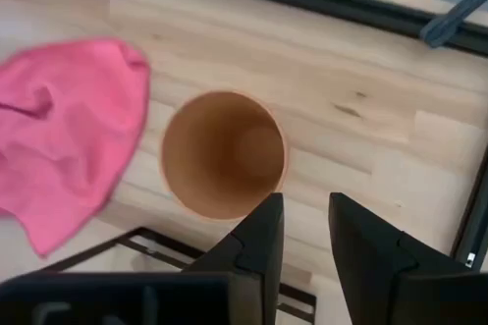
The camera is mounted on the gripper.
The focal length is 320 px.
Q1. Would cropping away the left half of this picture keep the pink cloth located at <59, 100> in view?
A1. no

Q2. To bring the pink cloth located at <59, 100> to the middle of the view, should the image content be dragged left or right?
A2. right

